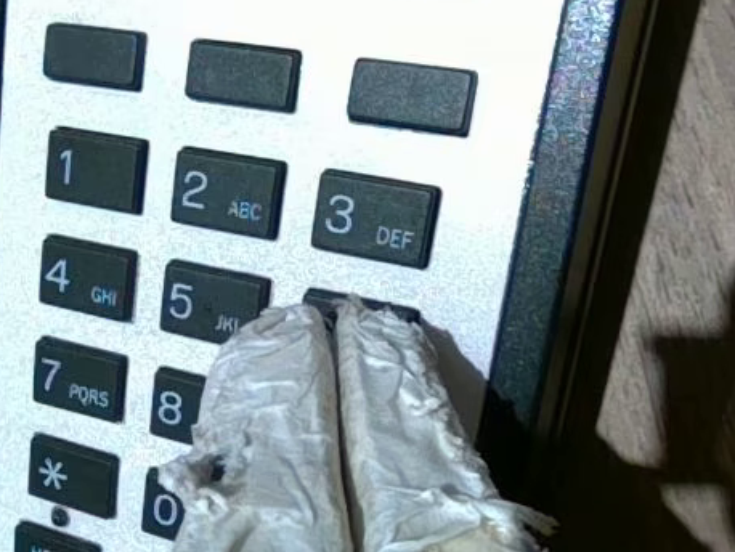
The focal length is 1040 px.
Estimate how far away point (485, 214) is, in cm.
12.4
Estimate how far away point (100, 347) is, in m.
0.15
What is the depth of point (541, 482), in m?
0.13
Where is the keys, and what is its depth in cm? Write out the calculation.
Pixel: (203, 191)
Edges: (221, 232), (234, 154)
Size in the image = √((234 - 221)² + (232 - 154)²) = 79 px
Physical size ≈ 1.0 cm
Distance = focal length × physical size / size in the image = 1040 × 1.0 / 79 = 13.2 cm
